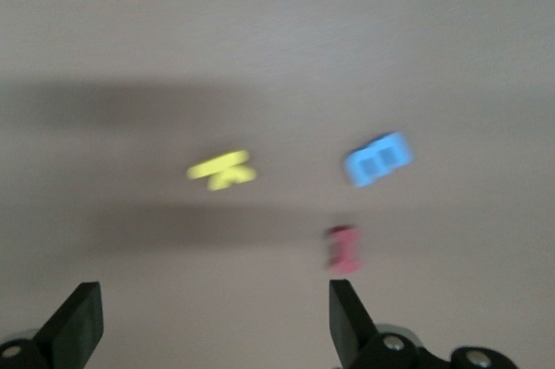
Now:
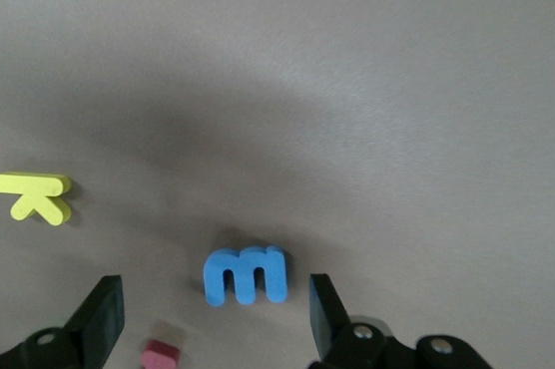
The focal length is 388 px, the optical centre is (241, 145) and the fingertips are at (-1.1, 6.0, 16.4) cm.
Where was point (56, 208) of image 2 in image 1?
[249, 169]
